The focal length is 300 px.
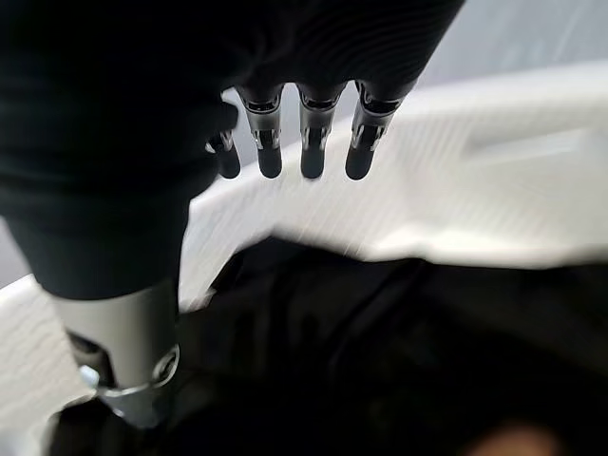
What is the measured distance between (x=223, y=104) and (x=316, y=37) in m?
0.026

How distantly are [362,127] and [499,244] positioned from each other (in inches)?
11.09

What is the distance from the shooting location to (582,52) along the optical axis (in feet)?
1.400

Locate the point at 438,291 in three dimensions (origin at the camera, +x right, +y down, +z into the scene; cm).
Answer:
(12.6, 4.2, 25.3)

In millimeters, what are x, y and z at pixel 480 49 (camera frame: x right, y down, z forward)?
(301, -300, 471)

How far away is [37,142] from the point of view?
0.050m

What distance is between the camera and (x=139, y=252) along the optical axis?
0.070 m

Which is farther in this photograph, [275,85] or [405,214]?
[405,214]

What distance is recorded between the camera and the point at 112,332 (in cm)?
7.7

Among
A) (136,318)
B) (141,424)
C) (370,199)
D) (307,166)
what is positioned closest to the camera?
(136,318)

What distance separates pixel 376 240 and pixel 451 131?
0.450 ft

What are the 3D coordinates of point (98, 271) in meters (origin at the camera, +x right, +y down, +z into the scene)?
(-0.042, 0.007, 0.067)

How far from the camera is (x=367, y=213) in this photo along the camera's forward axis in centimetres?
32.8

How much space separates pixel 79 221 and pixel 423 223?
373 millimetres

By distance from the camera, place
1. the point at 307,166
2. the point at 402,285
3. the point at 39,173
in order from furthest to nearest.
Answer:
the point at 402,285, the point at 307,166, the point at 39,173

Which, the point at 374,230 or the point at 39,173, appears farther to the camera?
the point at 374,230

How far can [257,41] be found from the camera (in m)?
0.062

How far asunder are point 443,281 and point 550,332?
78mm

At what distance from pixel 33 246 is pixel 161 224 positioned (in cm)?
2.5

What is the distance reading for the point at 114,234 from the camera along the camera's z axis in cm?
6.1

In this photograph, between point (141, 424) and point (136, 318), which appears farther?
point (141, 424)

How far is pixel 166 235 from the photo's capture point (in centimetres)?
7.3

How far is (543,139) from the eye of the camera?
259 mm
